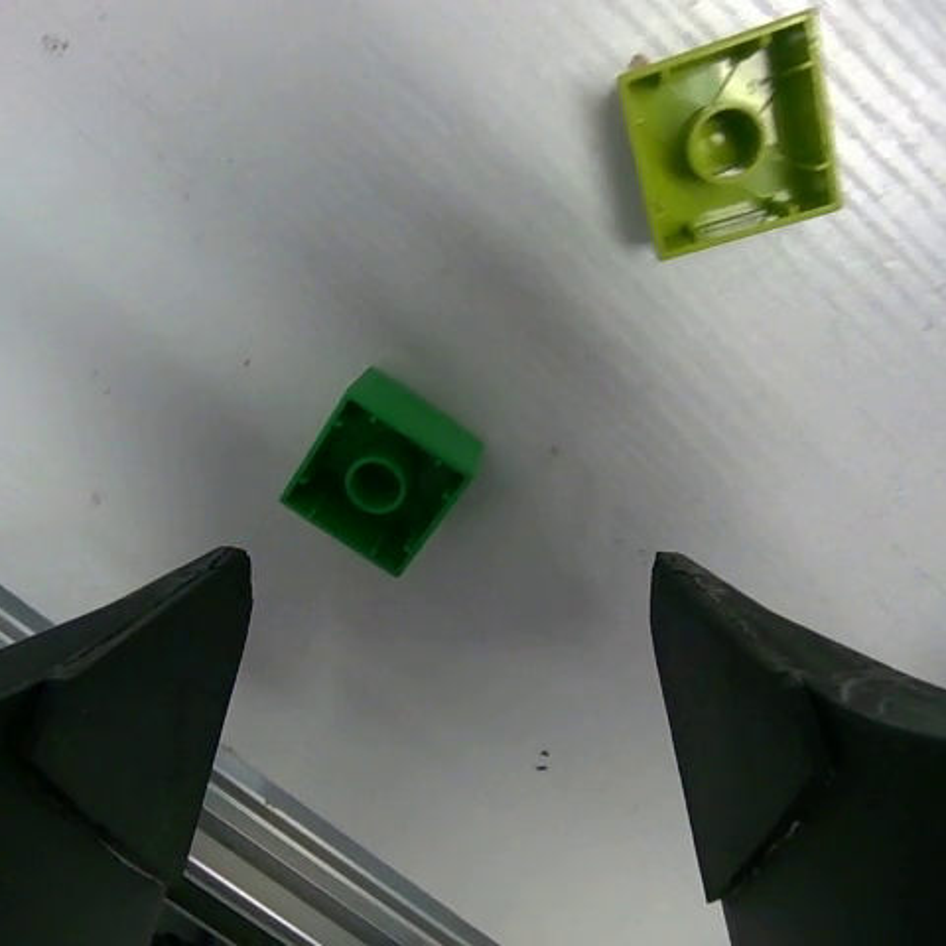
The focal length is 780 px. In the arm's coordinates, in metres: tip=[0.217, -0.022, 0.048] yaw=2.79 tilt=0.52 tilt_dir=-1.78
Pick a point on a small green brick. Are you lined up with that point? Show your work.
Small green brick: pixel (395, 462)
Where the gripper would land: (467, 490)
Offset right in the picture ≈ -0.014 m
Offset up in the picture ≈ 0.014 m
Picture right, in the arm's axes = (cos(yaw), sin(yaw)) = (cos(2.79), sin(2.79)) = (-0.939, 0.344)
Picture up, in the arm's axes = (-sin(yaw), cos(yaw)) = (-0.344, -0.939)
Move = offset right × picture right + offset up × picture up = -0.014 × (-0.939, 0.344) + 0.014 × (-0.344, -0.939) = (0.008, -0.018) m
Goal = tip + move = (0.217, -0.022) + (0.008, -0.018) = (0.225, -0.040) m
Length of the move = √(0.008² + (-0.018)²) = 0.01970 m
Lined up (within 0.02 m)? 0.01970 < 0.02, so yes
